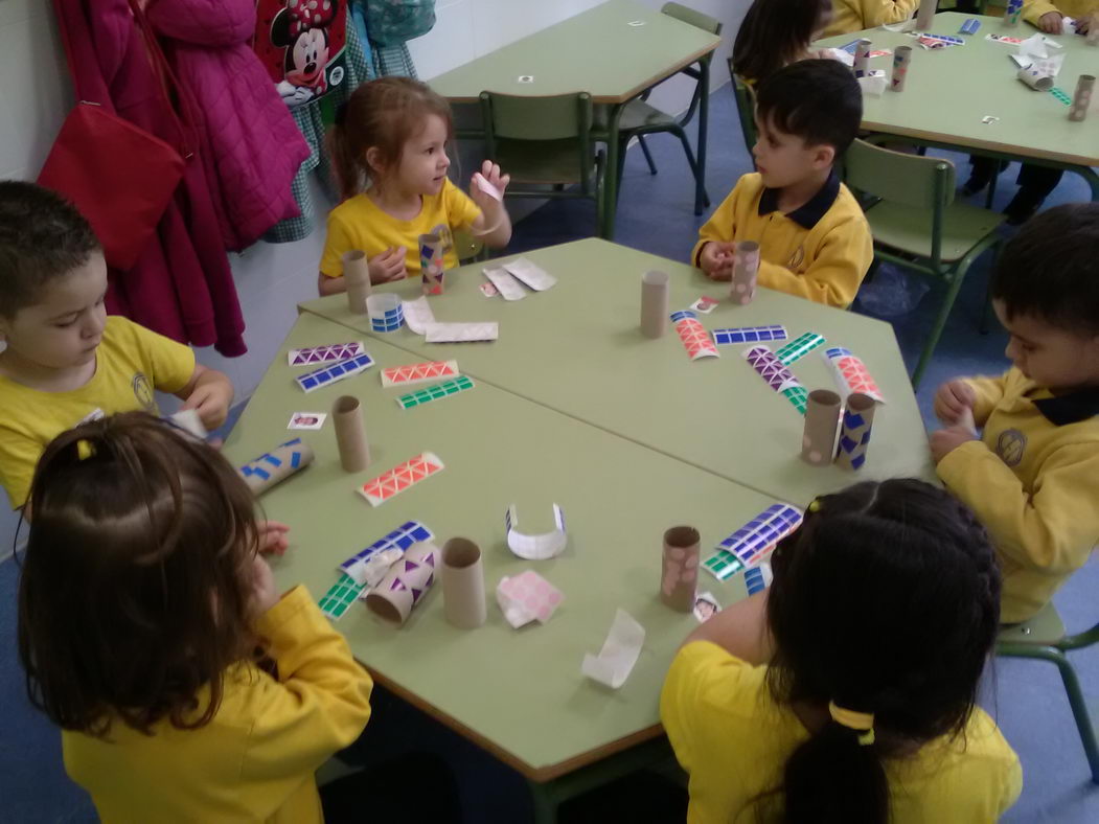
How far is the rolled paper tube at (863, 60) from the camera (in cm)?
336.7
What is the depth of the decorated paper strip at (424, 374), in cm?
187.6
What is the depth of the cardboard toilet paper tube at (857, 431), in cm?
154.2
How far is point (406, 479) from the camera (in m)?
1.59
